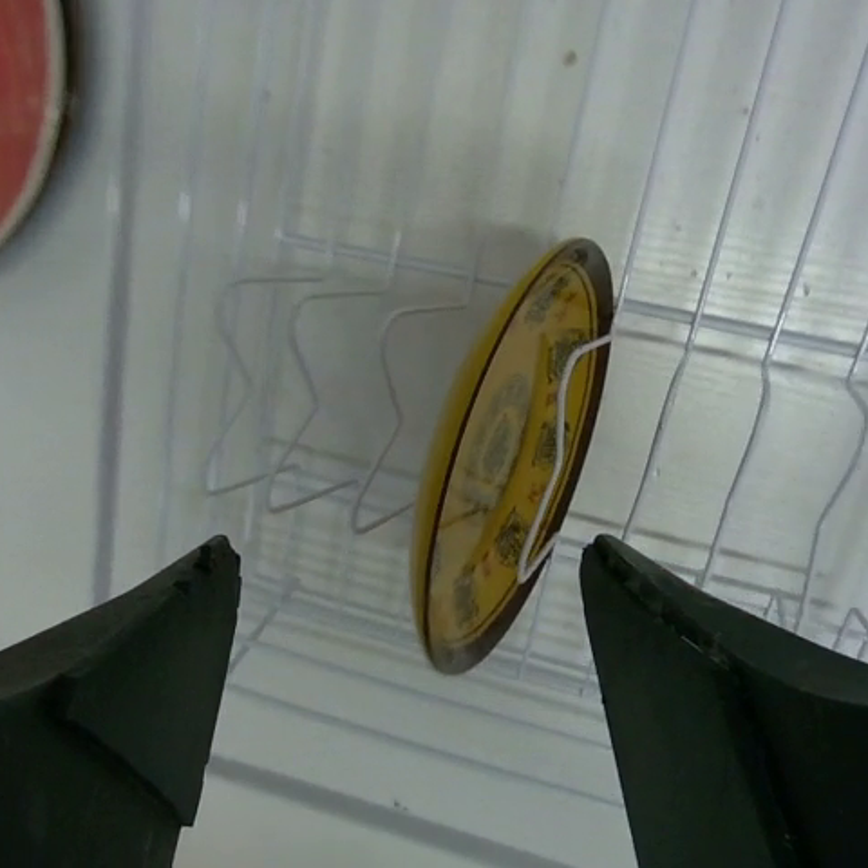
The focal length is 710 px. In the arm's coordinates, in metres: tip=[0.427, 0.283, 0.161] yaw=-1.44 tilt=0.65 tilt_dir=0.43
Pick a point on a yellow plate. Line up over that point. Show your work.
Yellow plate: pixel (490, 452)
Where the gripper would land: (435, 506)
Gap right in the picture ≈ 0.006 m
Gap up in the picture ≈ -0.003 m
Picture right, in the arm's axes = (cos(yaw), sin(yaw)) = (cos(-1.44), sin(-1.44)) = (0.130, -0.991)
Picture up, in the arm's axes = (-sin(yaw), cos(yaw)) = (0.991, 0.130)
Move = gap right · picture right + gap up · picture up = 0.006 · (0.130, -0.991) + (-0.003) · (0.991, 0.130) = (-0.002, -0.006) m
Goal = tip + move = (0.427, 0.283) + (-0.002, -0.006) = (0.425, 0.277) m
Distance to move = √((-0.002)² + (-0.006)²) = 0.006 m
Already lined up (within 0.02 m)? 0.006 < 0.02, so yes
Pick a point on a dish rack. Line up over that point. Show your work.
Dish rack: pixel (773, 163)
Where the gripper would land: (435, 506)
Gap right in the picture ≈ 0.104 m
Gap up in the picture ≈ 0.098 m
Picture right, in the arm's axes = (cos(yaw), sin(yaw)) = (cos(-1.44), sin(-1.44)) = (0.130, -0.991)
Picture up, in the arm's axes = (-sin(yaw), cos(yaw)) = (0.991, 0.130)
Move = gap right · picture right + gap up · picture up = 0.104 · (0.130, -0.991) + 0.098 · (0.991, 0.130) = (0.111, -0.090) m
Goal = tip + move = (0.427, 0.283) + (0.111, -0.090) = (0.538, 0.193) m
Distance to move = √(0.111² + (-0.090)²) = 0.143 m
Already lined up (within 0.02 m)? 0.143 ≥ 0.02, so no
